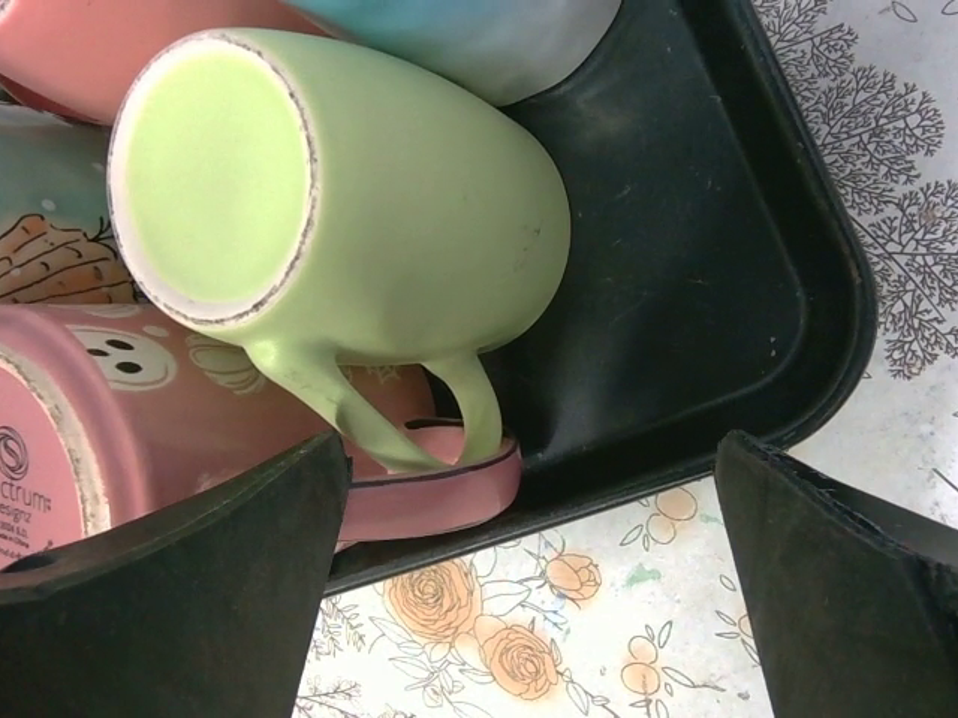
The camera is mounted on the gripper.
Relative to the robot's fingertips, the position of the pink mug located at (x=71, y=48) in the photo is higher.
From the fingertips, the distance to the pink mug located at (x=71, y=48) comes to 0.140m.
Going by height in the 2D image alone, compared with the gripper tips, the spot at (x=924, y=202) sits higher.
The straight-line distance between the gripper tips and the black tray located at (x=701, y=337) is 0.071m.
